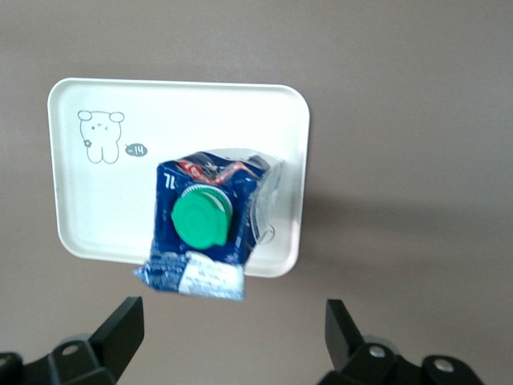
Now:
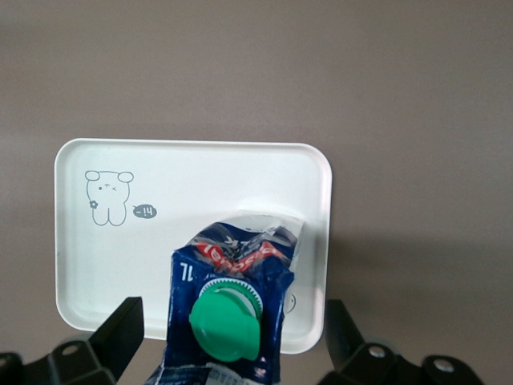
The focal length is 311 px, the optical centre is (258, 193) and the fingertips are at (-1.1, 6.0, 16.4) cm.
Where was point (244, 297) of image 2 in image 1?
[216, 198]
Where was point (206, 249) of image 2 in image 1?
[187, 165]
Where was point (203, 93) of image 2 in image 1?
[189, 34]
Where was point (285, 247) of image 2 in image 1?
[257, 168]
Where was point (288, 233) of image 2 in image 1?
[261, 160]
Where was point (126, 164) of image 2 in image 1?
[116, 104]
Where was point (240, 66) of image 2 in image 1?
[224, 7]
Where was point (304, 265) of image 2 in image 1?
[283, 200]
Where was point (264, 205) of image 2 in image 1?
[246, 143]
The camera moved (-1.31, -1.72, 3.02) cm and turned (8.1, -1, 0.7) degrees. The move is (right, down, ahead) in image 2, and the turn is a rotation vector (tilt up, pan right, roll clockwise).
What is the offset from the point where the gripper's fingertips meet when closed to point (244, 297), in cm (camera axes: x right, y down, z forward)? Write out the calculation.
Same point in image 1: (216, 198)
Lens distortion: small
Without the rotation = (216, 198) rotated by (-8.1, 1, -0.7) degrees = (221, 243)
Shift in y = 243 − 297 = -54 px
Pixels from centre = 243 − 193 = 50 px
Depth = (focal length × move down − pixels from centre × move ahead) ÷ shift = (311 × (-1.72) − 50 × 3.02) ÷ (-54) = (-534.92 − 151) ÷ (-54) = -685.92 ÷ (-54) = 12.7 cm
Right of the camera = (x − centre x) × depth ÷ focal length = (244 − 258) × 12.7 ÷ 311 = -0.6 cm
Down from the camera = (y − centre y) × depth ÷ focal length = (297 − 193) × 12.7 ÷ 311 = 4.2 cm
Offset = (right, down, depth) − fingertips = (-0.6, 4.2, 12.7) − (-1.1, 6.0, 16.4) = (0.5, -1.8, -3.7) cm
Between the fingers? no
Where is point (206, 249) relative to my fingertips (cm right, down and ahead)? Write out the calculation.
Same point in image 1: (187, 165)
Lens distortion: small
Without the rotation = (187, 165) rotated by (-8.1, 1, -0.7) degrees = (193, 210)
Shift in y = 210 − 249 = -39 px
Pixels from centre = 210 − 193 = 17 px
Depth = (focal length × move down − pixels from centre × move ahead) ÷ shift = (311 × (-1.72) − 17 × 3.02) ÷ (-39) = (-534.92 − 51.34) ÷ (-39) = -586.26 ÷ (-39) = 15.0 cm
Right of the camera = (x − centre x) × depth ÷ focal length = (206 − 258) × 15.0 ÷ 311 = -2.5 cm
Down from the camera = (y − centre y) × depth ÷ focal length = (249 − 193) × 15.0 ÷ 311 = 2.7 cm
Offset = (right, down, depth) − fingertips = (-2.5, 2.7, 15.0) − (-1.1, 6.0, 16.4) = (-1.4, -3.3, -1.4) cm
Between the fingers? no
